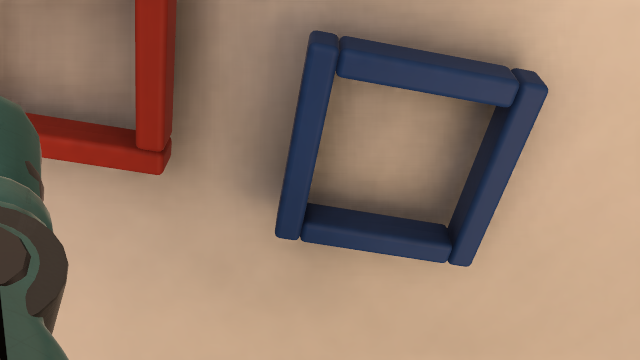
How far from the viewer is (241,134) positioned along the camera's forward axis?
19.5 centimetres

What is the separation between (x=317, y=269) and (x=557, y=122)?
108mm

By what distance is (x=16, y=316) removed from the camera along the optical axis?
6.8 cm

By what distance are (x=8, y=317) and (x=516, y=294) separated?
0.689ft

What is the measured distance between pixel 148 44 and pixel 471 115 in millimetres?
107

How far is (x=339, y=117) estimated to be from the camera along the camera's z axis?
0.191 m

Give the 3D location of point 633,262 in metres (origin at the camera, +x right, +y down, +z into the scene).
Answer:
(0.127, 0.033, 0.225)

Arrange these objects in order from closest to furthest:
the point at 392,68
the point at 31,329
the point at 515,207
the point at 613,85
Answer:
the point at 31,329 → the point at 392,68 → the point at 613,85 → the point at 515,207

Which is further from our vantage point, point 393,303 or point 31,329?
point 393,303

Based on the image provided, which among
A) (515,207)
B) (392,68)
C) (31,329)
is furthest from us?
(515,207)

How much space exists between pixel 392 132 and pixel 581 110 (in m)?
0.064

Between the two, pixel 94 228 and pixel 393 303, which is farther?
pixel 393 303

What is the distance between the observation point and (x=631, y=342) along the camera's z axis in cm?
25.1

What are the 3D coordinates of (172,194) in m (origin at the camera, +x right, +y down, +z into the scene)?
(-0.056, 0.005, 0.210)

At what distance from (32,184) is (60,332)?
187 mm

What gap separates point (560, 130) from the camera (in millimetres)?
192

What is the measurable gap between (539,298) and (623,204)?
5.4 centimetres

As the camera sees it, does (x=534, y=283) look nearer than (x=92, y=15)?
No

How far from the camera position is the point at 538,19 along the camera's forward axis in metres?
0.171

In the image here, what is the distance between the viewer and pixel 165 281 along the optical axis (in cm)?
23.4

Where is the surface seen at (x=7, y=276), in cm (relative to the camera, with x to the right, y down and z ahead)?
(-4.0, 1.2, 7.1)

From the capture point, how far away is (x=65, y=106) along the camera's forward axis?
190 mm

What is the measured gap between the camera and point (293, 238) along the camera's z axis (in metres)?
0.193
